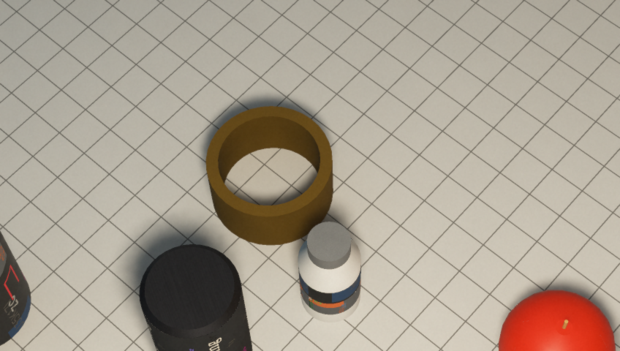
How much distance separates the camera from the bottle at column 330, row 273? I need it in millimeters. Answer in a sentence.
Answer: The distance from the camera to the bottle at column 330, row 273 is 900 mm.
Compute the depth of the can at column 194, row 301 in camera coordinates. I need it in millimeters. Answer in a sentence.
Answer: From the lens, the can at column 194, row 301 is about 841 mm away.
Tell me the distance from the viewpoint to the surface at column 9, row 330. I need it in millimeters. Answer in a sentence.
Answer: Seen from the camera, the surface at column 9, row 330 lies at a depth of 947 mm.
